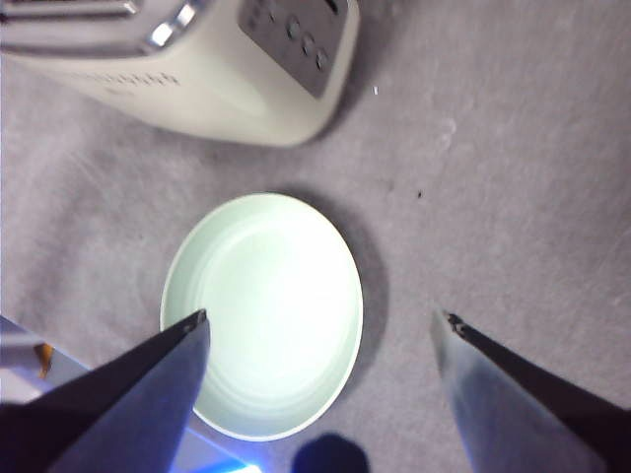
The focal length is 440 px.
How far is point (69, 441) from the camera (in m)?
0.067
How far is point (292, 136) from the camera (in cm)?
36.1
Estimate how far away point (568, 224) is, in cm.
29.8
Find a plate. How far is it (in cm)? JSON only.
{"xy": [262, 315], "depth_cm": 38.3}
